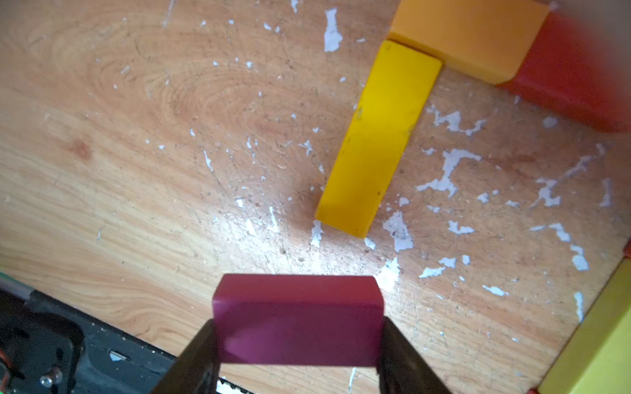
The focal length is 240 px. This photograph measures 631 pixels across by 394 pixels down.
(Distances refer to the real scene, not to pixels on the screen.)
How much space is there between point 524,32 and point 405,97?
0.054 metres

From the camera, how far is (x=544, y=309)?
0.493ft

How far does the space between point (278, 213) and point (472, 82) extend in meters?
0.125

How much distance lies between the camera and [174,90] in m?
0.140

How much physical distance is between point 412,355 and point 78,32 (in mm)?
232

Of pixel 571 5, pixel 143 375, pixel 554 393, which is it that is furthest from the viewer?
pixel 143 375

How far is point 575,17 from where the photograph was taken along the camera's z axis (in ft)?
0.404

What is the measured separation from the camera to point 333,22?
129 millimetres

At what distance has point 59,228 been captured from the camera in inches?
6.39

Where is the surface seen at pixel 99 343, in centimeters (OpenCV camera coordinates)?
(-17.0, 10.8, 18.0)

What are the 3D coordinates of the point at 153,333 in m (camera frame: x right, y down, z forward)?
(-0.122, 0.095, 0.173)

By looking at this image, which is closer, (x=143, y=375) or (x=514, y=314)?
(x=514, y=314)

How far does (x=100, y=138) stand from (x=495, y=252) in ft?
0.827

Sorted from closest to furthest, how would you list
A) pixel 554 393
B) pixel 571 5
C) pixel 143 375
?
1. pixel 571 5
2. pixel 554 393
3. pixel 143 375

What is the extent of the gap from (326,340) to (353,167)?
0.076 m

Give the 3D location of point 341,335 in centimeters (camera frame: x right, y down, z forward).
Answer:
(0.9, 4.6, 8.7)

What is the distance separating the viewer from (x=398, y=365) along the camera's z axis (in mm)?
77

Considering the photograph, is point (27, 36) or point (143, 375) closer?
point (27, 36)

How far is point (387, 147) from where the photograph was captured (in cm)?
12.5

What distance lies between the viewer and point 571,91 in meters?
0.116

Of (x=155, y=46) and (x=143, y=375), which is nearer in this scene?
(x=155, y=46)

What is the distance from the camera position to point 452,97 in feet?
0.435

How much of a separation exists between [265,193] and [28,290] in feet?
0.685
